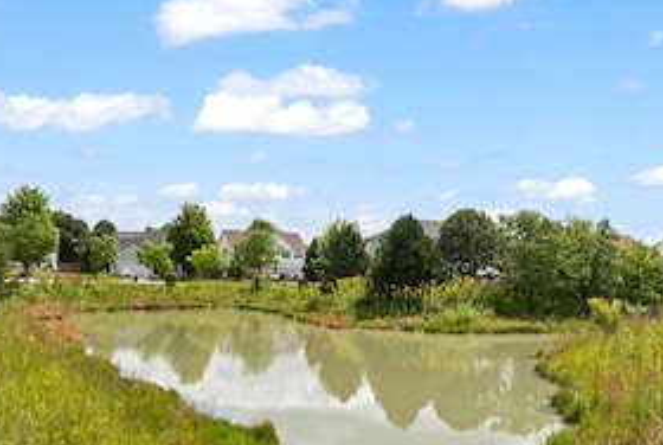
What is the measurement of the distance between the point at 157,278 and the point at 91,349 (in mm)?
52521

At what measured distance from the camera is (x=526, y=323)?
33256 mm

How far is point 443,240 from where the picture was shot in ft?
202

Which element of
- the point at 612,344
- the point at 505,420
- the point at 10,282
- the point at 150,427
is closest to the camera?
the point at 150,427

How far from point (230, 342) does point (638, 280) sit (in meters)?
20.6

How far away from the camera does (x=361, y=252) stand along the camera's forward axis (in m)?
52.7

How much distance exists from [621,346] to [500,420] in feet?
12.0

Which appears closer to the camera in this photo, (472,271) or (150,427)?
(150,427)

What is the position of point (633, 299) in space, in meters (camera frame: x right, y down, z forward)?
(14.52, 3.72, 36.06)

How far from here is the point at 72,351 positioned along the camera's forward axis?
15.6m

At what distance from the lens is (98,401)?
1029 cm

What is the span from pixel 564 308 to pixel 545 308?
0.87m

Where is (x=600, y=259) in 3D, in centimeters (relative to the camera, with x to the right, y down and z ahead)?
(1271, 177, 3575)

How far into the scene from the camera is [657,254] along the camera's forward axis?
130ft

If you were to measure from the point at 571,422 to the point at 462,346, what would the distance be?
46.8 ft

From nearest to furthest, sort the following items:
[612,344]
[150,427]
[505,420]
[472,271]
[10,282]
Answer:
[150,427]
[505,420]
[612,344]
[10,282]
[472,271]

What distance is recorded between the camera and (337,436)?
39.8 ft

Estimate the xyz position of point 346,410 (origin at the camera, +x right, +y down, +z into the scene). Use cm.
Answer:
(31, 365, 1465)

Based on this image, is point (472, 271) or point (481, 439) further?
point (472, 271)

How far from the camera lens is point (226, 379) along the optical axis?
18.3m

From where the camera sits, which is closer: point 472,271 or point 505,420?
point 505,420

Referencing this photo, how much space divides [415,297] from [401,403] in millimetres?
21680

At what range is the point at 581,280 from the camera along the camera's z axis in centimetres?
3524
